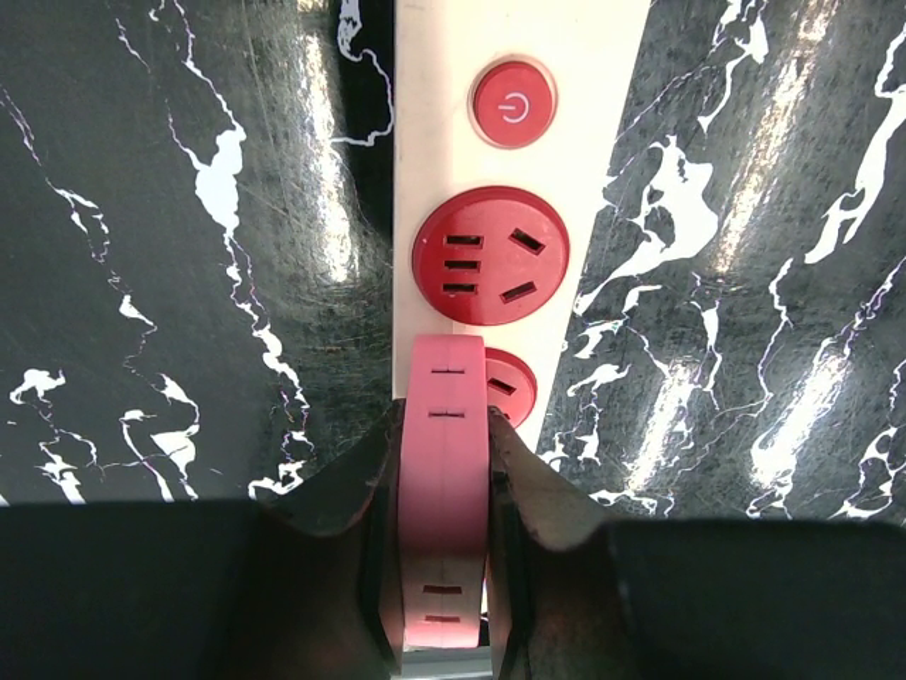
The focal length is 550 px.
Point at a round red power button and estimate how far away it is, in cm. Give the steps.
Position in the image: (514, 95)
Endpoints: (488, 70), (538, 136)
Apparent size = √((538 - 488)² + (136 - 70)²) = 83 px
True size ≈ 1.5 cm
Distance = focal length × true size / apparent size = 550 × 1.5 / 83 = 9.9 cm
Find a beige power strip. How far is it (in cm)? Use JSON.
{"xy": [583, 41], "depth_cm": 9.9}
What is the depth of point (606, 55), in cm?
10.0
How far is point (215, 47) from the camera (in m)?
0.122
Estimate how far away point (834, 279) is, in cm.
17.7
